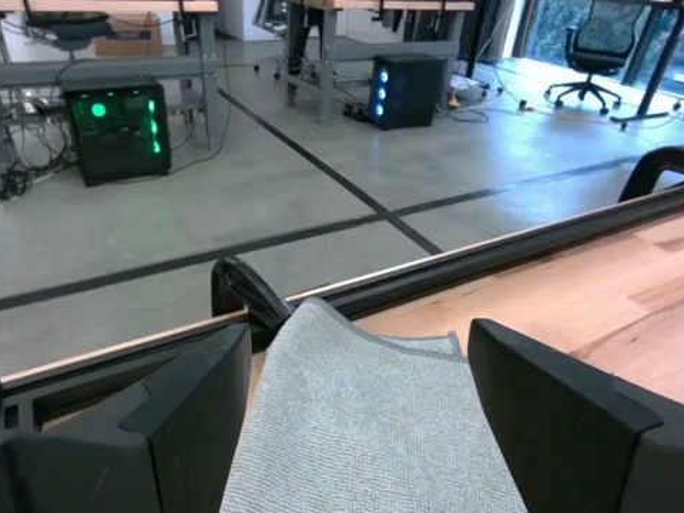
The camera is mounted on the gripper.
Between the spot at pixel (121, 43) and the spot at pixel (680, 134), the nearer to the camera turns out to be the spot at pixel (121, 43).
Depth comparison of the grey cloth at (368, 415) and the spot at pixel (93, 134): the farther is the spot at pixel (93, 134).
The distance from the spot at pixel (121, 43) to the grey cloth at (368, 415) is 310 cm.
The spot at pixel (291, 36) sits 347 cm from the camera.
